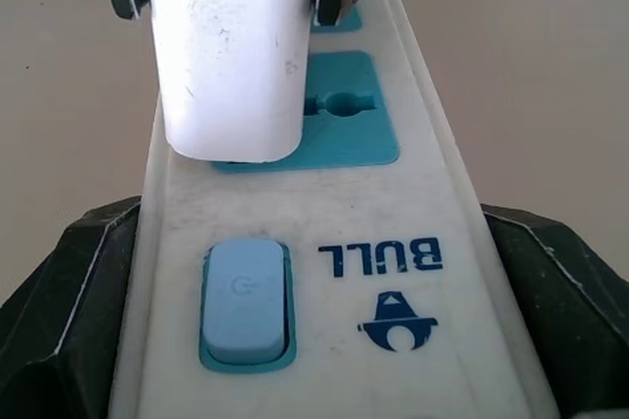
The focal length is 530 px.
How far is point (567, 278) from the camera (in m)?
0.07
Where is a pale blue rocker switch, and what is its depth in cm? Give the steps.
Location: (244, 299)
Opposite edges: (244, 238), (244, 365)
Size in pixels = 365 - 238 = 127 px
Physical size ~ 1.8 cm
Depth = focal length * physical size / size in pixels = 530 * 1.8 / 127 = 7.5 cm
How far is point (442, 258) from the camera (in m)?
0.08
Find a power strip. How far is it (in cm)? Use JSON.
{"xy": [301, 245], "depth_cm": 8.3}
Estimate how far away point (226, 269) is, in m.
0.08
